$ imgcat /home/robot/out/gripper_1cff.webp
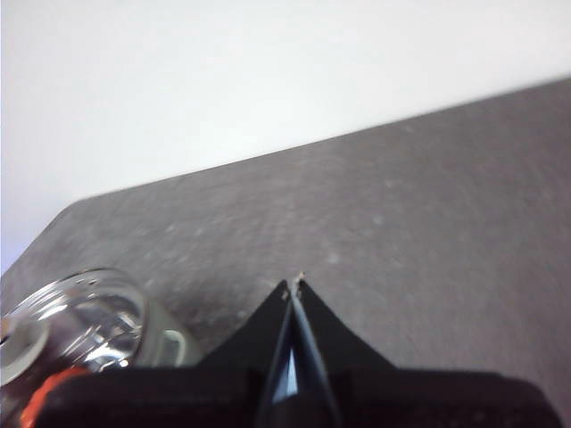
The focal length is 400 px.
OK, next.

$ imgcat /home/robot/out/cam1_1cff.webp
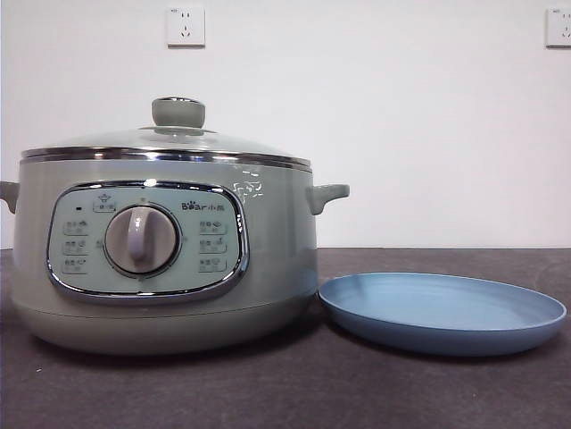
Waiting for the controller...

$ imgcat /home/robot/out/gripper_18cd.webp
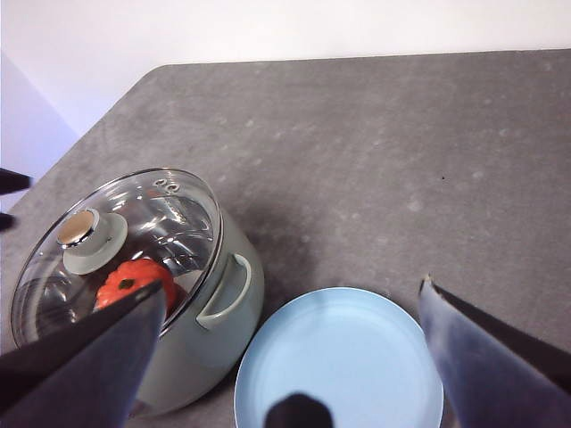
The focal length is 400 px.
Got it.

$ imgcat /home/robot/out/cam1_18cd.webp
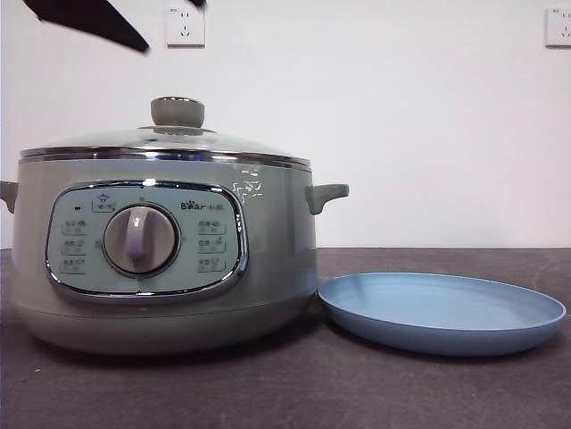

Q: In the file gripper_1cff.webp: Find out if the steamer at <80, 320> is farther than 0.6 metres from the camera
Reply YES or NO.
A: NO.
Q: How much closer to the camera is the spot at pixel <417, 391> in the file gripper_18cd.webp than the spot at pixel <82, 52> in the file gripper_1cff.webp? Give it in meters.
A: 0.408
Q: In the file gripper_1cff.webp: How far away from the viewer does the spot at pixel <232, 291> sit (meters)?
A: 0.574
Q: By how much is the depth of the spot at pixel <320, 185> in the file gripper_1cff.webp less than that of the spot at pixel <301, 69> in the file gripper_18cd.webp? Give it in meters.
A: 0.121
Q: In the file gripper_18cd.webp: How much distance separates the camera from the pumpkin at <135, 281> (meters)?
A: 0.435
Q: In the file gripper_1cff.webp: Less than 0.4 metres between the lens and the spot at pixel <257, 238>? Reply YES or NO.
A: NO.
